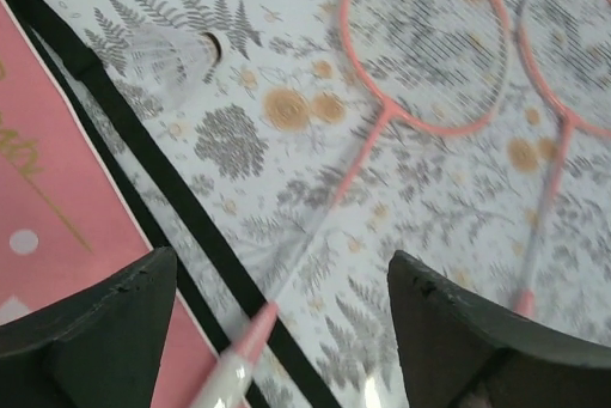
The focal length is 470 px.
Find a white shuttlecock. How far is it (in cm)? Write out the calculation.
Position in the image: (170, 59)
Edge pixels: (146, 25), (201, 80)
Apparent size = √((201 - 146)² + (80 - 25)²) = 78 px
Physical size ≈ 6.2 cm
Distance = focal length · physical size / apparent size = 470 · 6.2 / 78 = 37.4 cm
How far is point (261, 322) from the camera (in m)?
0.313
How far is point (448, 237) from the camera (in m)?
0.422
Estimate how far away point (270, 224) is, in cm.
36.4
